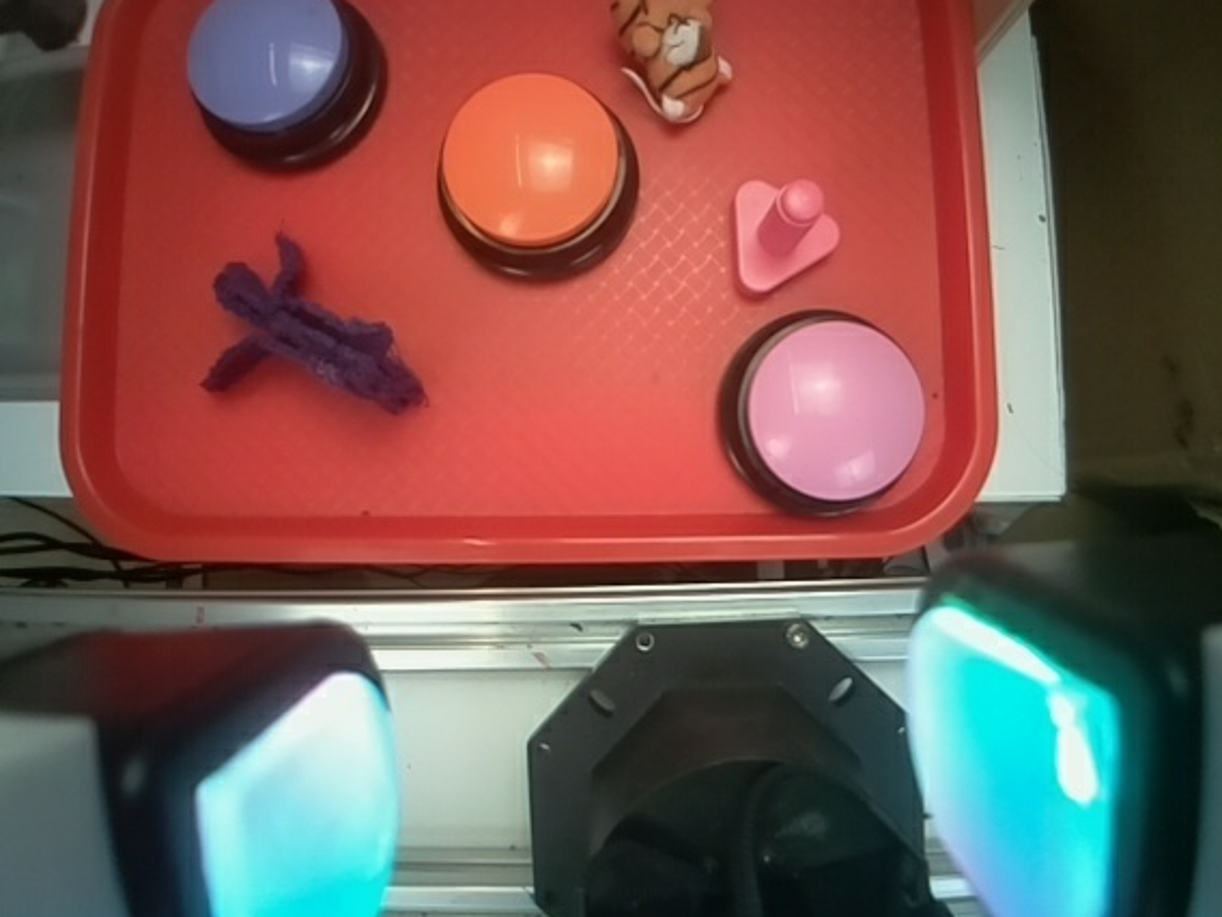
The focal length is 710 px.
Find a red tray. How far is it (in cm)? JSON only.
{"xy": [536, 478], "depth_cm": 30.3}
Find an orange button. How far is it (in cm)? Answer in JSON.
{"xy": [532, 166], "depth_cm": 27.8}
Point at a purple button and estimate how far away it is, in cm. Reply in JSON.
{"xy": [270, 57], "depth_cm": 28.0}
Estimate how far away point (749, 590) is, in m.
0.29
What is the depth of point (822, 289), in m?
0.31
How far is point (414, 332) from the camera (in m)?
0.30
